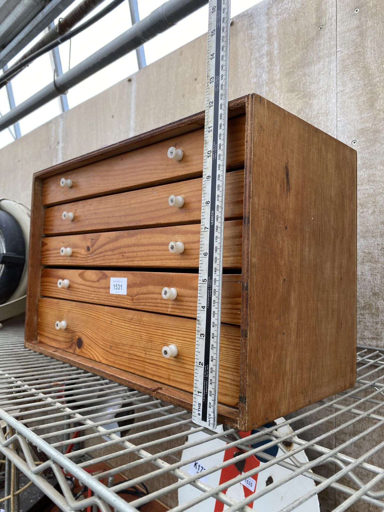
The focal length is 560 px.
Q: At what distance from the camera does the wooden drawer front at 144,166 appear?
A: 71.9 centimetres
